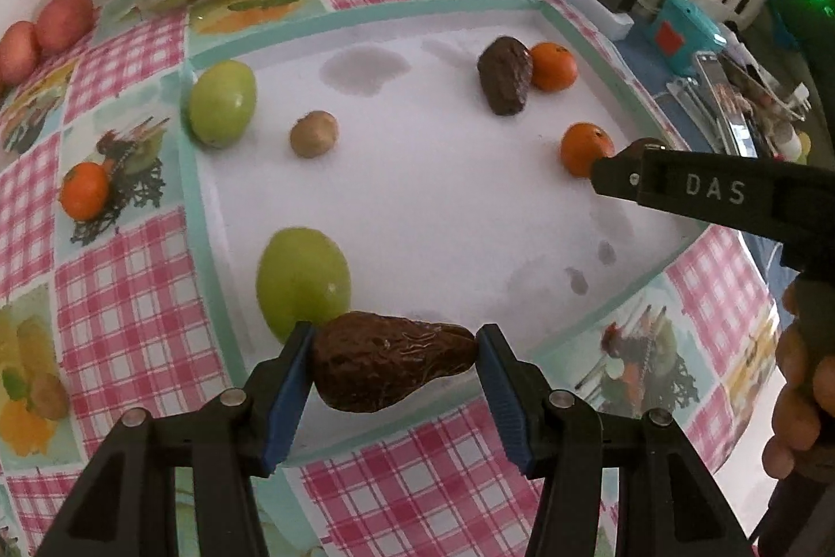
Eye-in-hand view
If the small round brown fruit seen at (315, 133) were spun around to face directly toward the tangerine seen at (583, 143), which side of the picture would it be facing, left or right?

right

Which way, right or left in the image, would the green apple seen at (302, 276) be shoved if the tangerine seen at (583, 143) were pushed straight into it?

left

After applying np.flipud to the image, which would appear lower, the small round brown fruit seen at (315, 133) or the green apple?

the small round brown fruit

